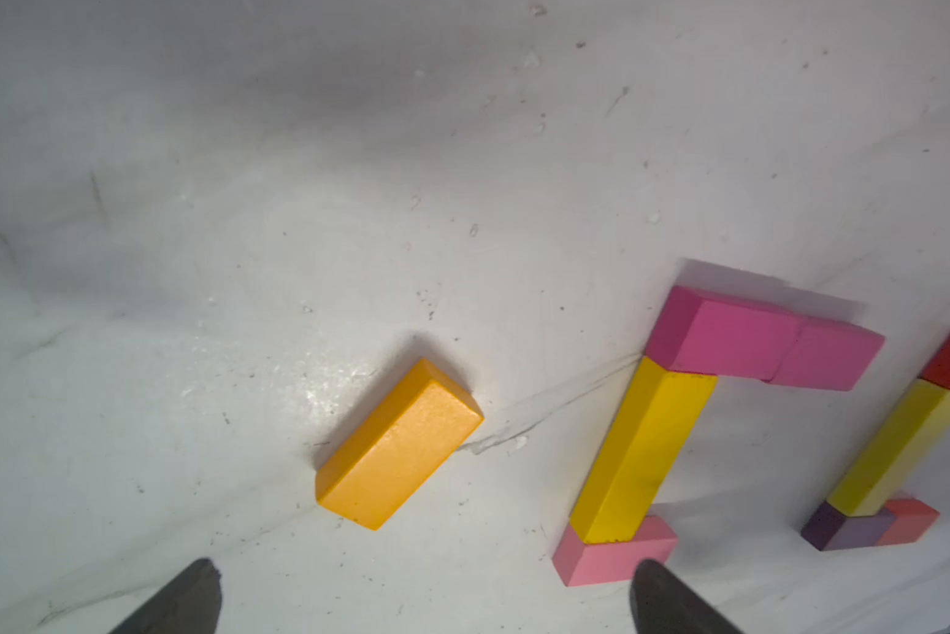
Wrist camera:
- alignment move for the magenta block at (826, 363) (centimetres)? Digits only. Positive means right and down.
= (17.5, 0.0)
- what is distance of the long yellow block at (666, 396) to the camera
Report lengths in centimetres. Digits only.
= 16.8
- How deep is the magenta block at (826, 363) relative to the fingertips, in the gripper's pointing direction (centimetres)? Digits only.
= 9.8
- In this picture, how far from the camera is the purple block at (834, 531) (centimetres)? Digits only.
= 26.6
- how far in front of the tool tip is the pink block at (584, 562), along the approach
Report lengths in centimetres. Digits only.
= 7.4
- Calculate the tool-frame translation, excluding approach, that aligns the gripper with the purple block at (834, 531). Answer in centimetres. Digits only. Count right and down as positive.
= (26.1, 13.1)
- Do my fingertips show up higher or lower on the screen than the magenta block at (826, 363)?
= lower
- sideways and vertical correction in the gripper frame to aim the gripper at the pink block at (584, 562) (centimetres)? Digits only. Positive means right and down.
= (7.5, 9.0)
